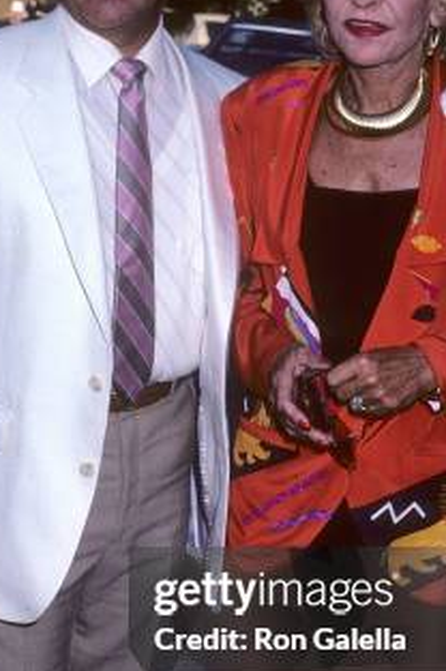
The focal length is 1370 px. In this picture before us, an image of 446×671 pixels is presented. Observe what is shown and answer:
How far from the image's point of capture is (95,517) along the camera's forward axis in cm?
255

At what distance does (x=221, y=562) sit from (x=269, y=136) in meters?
0.84

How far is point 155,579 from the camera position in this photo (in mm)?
2690

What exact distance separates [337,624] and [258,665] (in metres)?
0.18

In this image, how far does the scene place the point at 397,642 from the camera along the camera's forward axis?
2.56 meters

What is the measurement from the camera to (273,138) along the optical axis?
2.60 m

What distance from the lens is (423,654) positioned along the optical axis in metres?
2.54

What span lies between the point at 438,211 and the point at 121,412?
682mm

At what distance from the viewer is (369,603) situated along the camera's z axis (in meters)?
2.57

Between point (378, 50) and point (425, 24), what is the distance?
0.12 metres

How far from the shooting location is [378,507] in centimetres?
248

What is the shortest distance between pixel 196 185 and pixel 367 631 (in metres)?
0.91

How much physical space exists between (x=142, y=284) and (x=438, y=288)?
0.53 meters

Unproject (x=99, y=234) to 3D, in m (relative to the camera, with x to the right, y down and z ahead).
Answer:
(-0.22, -0.18, 2.43)

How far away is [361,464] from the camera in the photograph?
2.47 metres

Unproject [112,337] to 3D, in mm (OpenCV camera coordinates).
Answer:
(-198, 4, 2468)

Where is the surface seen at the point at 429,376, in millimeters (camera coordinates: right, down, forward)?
(355, 70, 2352)

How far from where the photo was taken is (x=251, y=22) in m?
16.5
